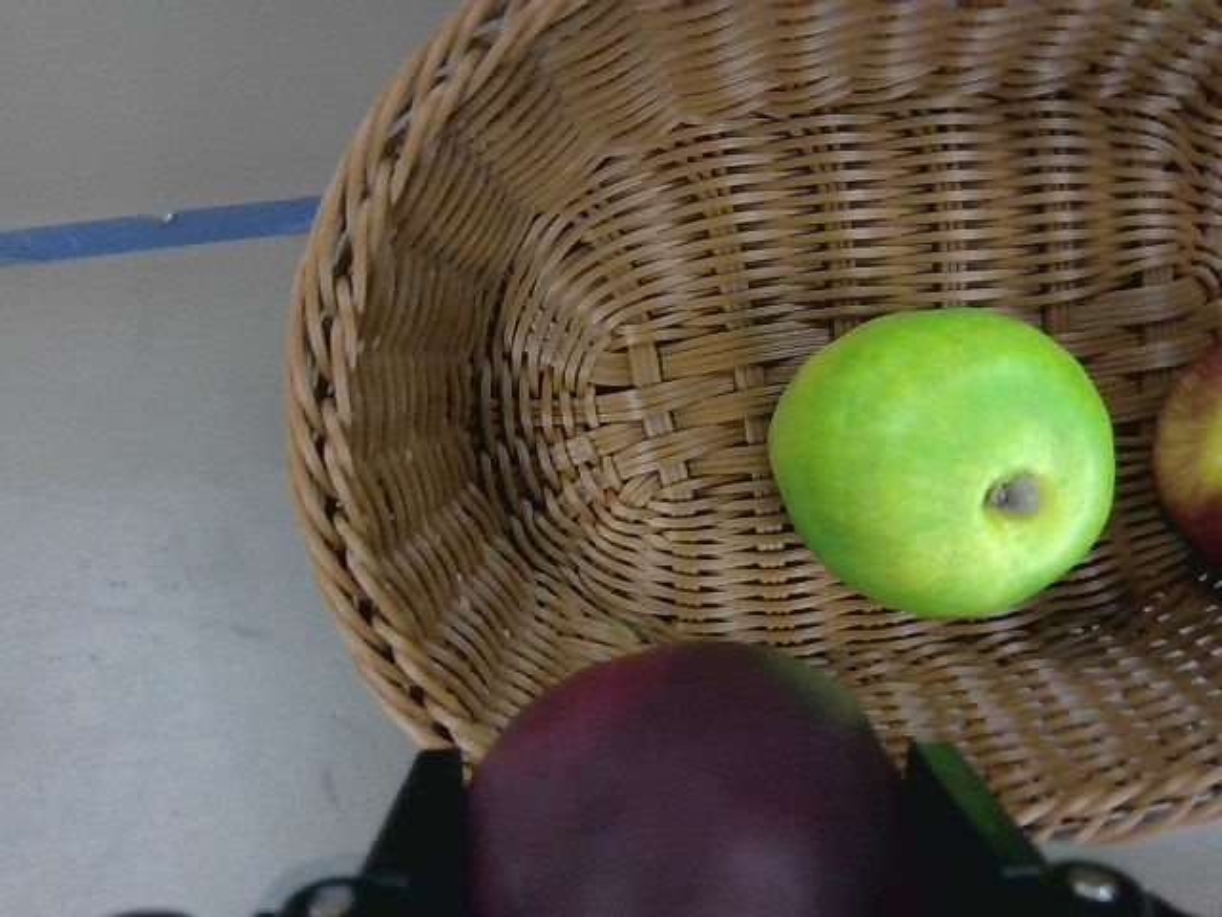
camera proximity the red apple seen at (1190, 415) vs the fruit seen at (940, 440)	fruit
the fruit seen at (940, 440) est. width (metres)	0.080
